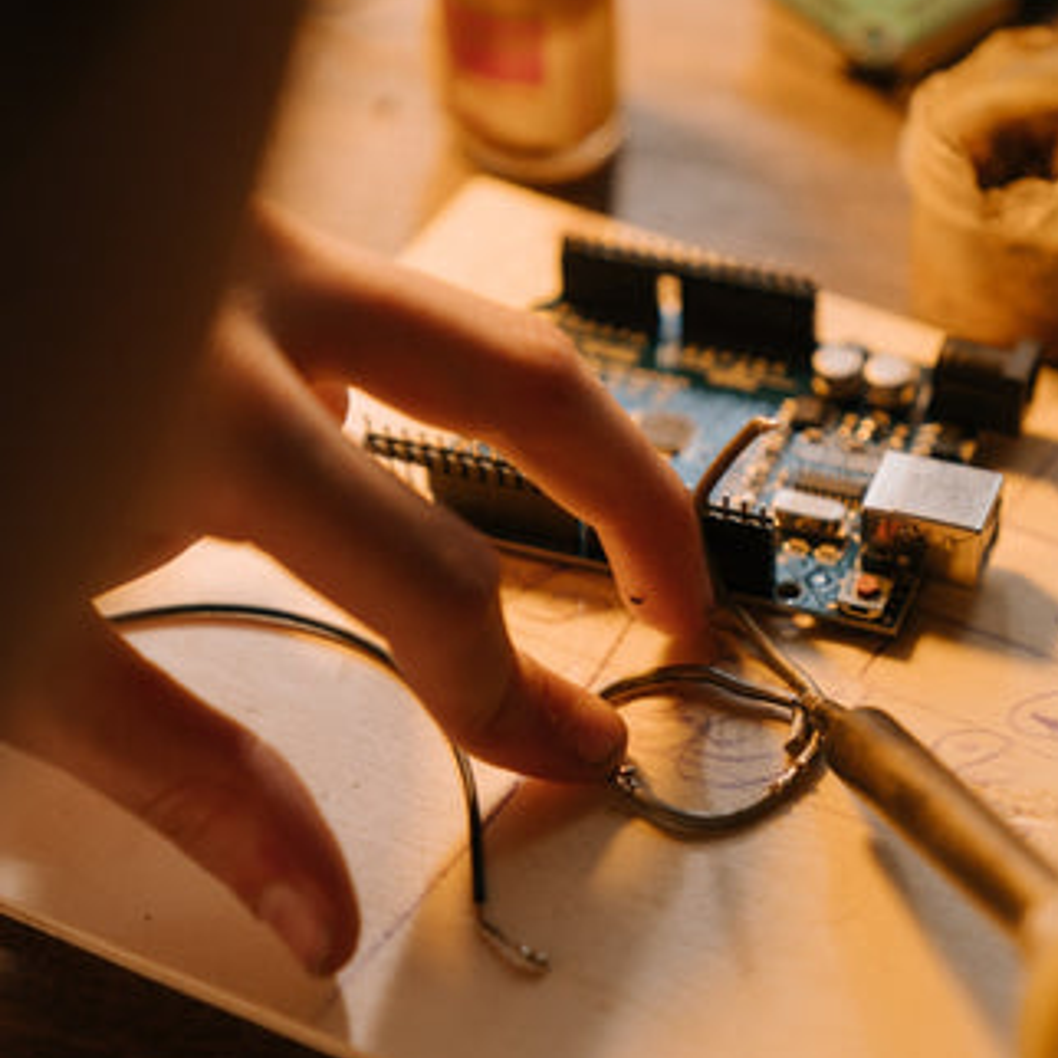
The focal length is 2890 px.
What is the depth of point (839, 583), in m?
0.307
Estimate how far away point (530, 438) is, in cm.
28.8
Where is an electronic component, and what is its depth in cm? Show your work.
Pixel: (800, 474)
Endpoints: (366, 435), (997, 487)
Size in pixels = √((997 − 366)² + (487 − 435)²) = 633 px
Actual size ≈ 7.0 cm
Distance from the camera = focal length × actual size / size in pixels = 2890 × 7.0 / 633 = 32.0 cm
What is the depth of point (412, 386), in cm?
28.3
